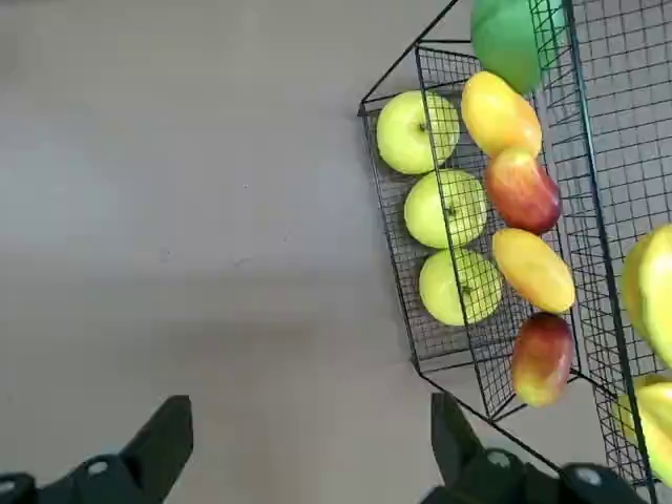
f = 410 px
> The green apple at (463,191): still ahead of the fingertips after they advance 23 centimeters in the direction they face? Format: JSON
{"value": true}
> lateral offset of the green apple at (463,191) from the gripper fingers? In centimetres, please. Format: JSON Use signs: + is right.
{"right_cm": 17.3}
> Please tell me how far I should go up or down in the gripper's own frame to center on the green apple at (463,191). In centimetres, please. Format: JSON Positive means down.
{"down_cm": -9.2}
